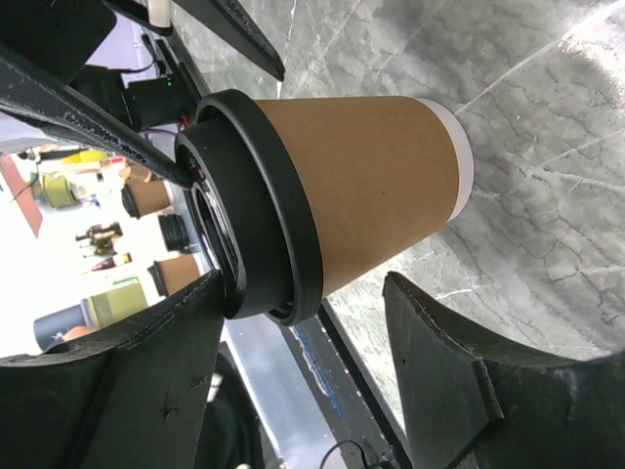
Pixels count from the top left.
Between the surface at (233,296) and the surface at (416,300), how far is it? About 60 mm
Give the pixel coordinates of a black lid. (283,195)
Report the depth value at the surface at (153,316). About 97 mm
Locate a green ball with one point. I can't find the green ball in this picture.
